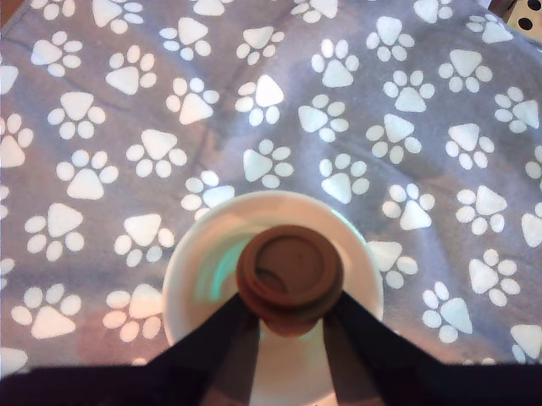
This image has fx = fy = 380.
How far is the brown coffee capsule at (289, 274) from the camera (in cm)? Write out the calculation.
Real span ~ 2.7 cm
Endpoints: (254, 312), (325, 238)
Span in the image = sqrt((325 - 254)**2 + (312 - 238)**2) = 103 px
Depth = focal length * real span / span in the image = 380 * 2.7 / 103 = 10.0 cm
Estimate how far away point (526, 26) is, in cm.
101.5
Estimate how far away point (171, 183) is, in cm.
22.9
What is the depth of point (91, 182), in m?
0.227
